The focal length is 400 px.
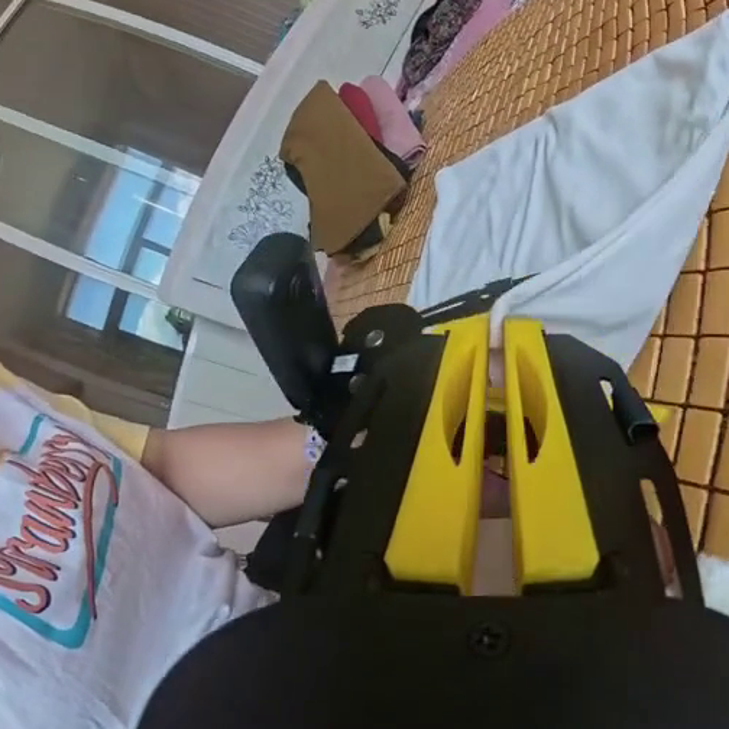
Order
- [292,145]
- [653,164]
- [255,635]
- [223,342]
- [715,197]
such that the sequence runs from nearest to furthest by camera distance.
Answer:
[255,635]
[715,197]
[653,164]
[292,145]
[223,342]

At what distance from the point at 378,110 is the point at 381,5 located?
112.6 centimetres

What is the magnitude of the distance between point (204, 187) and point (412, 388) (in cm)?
157.5

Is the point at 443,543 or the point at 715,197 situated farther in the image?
the point at 715,197

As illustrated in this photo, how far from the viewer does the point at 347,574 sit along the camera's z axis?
2.50 inches

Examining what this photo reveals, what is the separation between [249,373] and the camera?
1.55m

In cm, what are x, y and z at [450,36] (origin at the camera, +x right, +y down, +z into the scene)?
(19.5, -99.7, 97.4)

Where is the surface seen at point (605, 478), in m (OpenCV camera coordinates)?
(0.042, 0.022, 0.064)

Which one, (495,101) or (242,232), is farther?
(242,232)

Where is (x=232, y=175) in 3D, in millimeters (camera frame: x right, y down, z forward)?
(-523, -663, 1401)

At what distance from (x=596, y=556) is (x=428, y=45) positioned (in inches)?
60.26

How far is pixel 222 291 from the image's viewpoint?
1407 millimetres

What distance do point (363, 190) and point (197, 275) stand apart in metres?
0.85

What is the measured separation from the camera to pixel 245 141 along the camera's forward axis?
4.587ft

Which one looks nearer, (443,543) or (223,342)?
(443,543)

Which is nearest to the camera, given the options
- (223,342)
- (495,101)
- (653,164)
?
(653,164)

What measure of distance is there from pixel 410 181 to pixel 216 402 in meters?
1.12

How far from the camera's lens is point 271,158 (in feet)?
4.63

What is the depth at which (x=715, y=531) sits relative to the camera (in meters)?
0.14

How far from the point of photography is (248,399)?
1.57 m

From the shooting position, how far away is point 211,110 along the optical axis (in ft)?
5.03

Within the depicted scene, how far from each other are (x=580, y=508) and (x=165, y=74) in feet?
6.71

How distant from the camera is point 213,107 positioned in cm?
151.9
